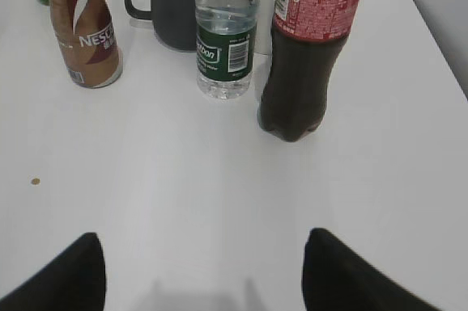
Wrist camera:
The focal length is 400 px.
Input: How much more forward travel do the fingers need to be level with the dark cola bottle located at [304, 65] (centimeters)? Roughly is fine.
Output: around 21 centimeters
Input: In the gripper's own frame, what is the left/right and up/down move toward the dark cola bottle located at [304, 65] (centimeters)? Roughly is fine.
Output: 8 centimeters to the right / 3 centimeters up
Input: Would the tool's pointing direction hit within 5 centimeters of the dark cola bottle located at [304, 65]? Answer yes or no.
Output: no
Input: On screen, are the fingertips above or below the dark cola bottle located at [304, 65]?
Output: below
